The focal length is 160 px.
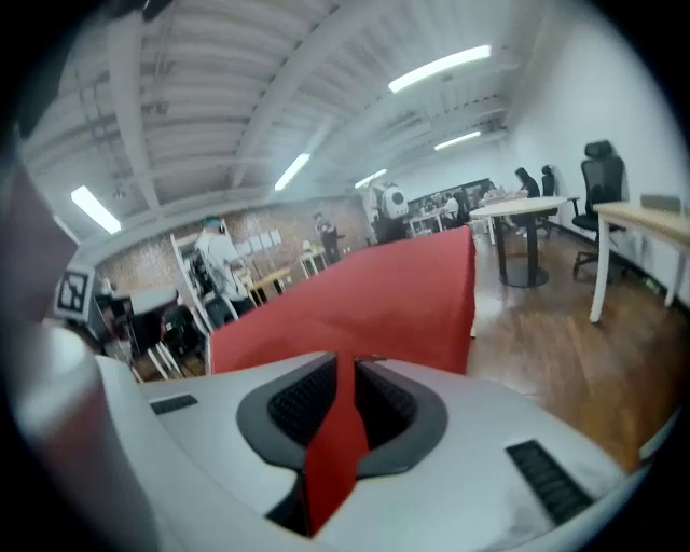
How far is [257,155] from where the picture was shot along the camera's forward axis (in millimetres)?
2557

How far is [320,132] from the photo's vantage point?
99.35 inches

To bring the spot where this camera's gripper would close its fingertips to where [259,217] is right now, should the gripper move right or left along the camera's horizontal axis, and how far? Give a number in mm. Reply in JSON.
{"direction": "left", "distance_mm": 2105}

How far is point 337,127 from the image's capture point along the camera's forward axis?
2527mm

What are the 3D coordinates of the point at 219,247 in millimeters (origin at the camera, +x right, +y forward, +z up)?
(-1357, 1485, 275)

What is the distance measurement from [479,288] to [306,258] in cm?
376.2

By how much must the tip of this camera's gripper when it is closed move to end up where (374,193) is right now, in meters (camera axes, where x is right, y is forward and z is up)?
(0.427, 2.093, 1.204)

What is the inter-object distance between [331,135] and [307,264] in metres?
3.19

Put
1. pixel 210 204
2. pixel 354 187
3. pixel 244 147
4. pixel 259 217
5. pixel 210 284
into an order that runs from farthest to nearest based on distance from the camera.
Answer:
pixel 354 187
pixel 259 217
pixel 210 204
pixel 244 147
pixel 210 284

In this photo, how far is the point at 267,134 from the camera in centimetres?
209.3

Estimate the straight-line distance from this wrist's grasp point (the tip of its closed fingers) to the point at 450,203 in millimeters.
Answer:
4588

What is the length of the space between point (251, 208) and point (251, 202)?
163 millimetres

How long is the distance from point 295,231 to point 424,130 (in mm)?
4204

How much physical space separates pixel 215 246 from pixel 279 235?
263.6 cm

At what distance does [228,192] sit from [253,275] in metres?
1.94

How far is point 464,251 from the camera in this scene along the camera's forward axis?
0.47 meters

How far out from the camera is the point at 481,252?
82.97 inches

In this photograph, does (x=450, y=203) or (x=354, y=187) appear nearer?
(x=450, y=203)

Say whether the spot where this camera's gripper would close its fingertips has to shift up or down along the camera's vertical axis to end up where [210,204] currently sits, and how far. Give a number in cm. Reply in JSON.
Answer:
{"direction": "up", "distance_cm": 153.3}

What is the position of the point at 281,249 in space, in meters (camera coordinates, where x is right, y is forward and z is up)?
(-1.641, 4.016, 0.604)

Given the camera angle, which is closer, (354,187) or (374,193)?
(374,193)

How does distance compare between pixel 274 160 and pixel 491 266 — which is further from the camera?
pixel 274 160

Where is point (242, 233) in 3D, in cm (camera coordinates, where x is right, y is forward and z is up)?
(-236.3, 330.0, 90.4)

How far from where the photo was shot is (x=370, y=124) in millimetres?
2623

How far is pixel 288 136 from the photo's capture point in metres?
2.35

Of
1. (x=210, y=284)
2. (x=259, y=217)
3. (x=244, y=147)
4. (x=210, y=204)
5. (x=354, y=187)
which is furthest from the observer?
(x=354, y=187)

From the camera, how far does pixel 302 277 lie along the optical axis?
14.495ft
